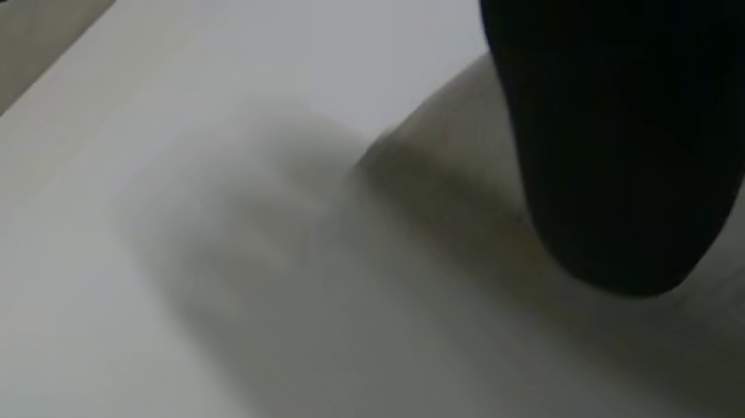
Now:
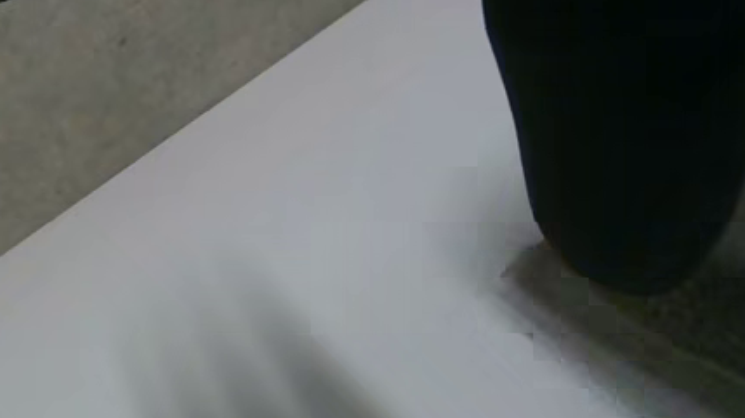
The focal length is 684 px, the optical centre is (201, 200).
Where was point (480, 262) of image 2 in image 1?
[353, 170]
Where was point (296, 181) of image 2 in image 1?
[165, 97]
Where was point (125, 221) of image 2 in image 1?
[0, 172]
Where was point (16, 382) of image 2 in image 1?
out of view
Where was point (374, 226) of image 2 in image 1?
[241, 140]
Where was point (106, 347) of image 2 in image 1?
out of view
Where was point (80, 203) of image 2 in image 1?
out of view
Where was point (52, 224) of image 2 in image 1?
out of view
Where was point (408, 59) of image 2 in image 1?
out of view
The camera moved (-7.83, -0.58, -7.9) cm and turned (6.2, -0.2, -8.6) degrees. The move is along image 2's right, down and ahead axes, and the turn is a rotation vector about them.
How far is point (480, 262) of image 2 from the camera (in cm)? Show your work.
In image 1: (353, 170)
Lens distortion: small
Without the rotation = (353, 170) rotated by (-6.2, 0.2, 8.6) degrees = (353, 267)
Shift in x = 353 − 480 = -127 px
Pixels from centre = 353 − 201 = 152 px
Depth = (focal length × move right − pixels from centre × move ahead) / shift = (684 × (-7.83) − 152 × (-7.9)) / (-127) = (-5355.72 − (-1200.8)) / (-127) = -4154.92 / (-127) = 32.7 cm
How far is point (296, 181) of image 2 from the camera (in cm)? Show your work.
In image 1: (165, 97)
Lens distortion: small
Without the rotation = (165, 97) rotated by (-6.2, 0.2, 8.6) degrees = (178, 168)
Shift in x = 178 − 296 = -118 px
Pixels from centre = 178 − 201 = -23 px
Depth = (focal length × move right − pixels from centre × move ahead) / shift = (684 × (-7.83) − (-23) × (-7.9)) / (-118) = (-5355.72 − 181.7) / (-118) = -5537.42 / (-118) = 46.9 cm
